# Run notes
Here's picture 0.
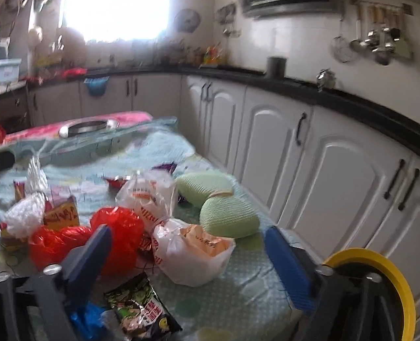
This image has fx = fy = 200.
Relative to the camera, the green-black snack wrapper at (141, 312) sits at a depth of 14 cm.
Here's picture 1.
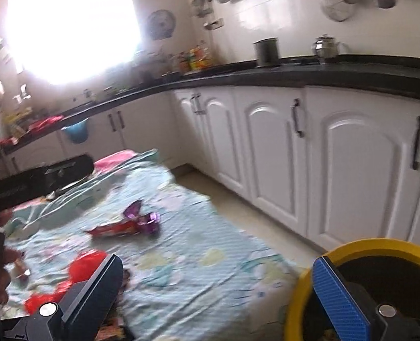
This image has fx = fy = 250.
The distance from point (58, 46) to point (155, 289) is 228 cm.
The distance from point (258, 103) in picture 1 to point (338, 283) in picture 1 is 89 cm.
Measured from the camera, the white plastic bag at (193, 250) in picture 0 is 16 cm away.
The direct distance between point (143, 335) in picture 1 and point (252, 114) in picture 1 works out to 89 cm.
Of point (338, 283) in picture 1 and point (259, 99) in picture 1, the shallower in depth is point (338, 283) in picture 1.
